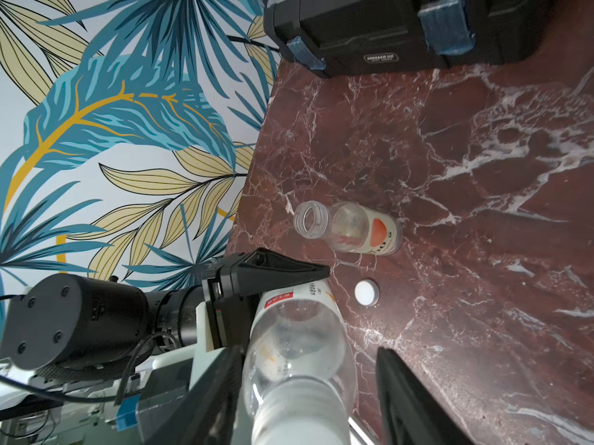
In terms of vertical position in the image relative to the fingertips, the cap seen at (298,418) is further down.
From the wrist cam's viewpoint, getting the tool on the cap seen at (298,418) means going down.
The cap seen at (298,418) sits 9 cm from the camera.
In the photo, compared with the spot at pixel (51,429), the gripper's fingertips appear higher.
